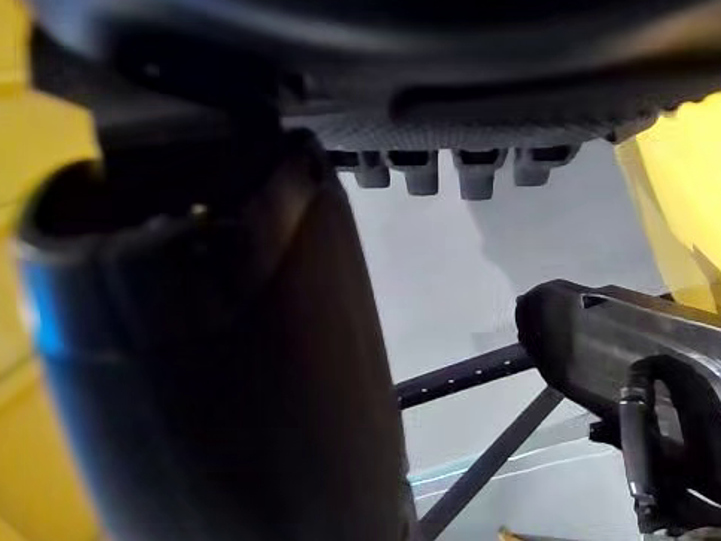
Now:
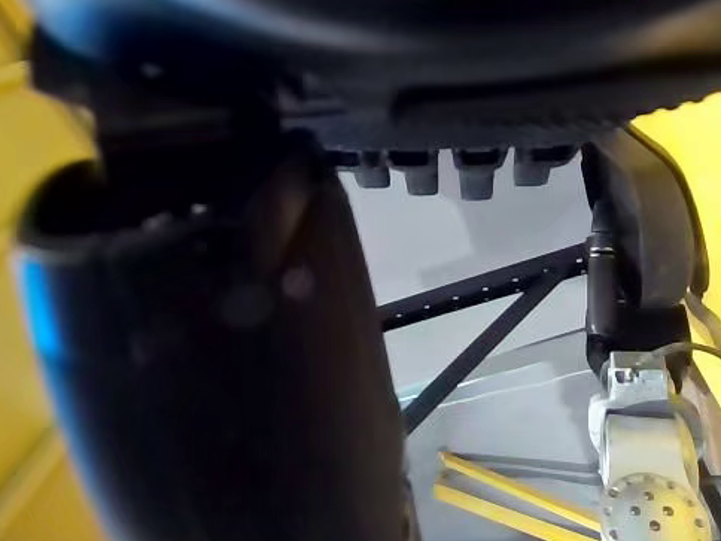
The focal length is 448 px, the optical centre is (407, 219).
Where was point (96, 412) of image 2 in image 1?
on the gripper
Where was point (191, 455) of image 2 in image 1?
on the gripper
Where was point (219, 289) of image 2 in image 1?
on the gripper
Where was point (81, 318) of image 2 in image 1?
on the gripper
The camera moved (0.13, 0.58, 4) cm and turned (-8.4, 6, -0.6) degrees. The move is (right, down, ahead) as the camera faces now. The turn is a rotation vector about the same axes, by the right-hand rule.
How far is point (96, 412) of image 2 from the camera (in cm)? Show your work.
Same point in image 1: it moves with the camera, so can't triangulate
Depth by eye: about 4.7 cm
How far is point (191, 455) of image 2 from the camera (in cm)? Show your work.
Same point in image 1: it moves with the camera, so can't triangulate
Depth by eye: about 4.9 cm
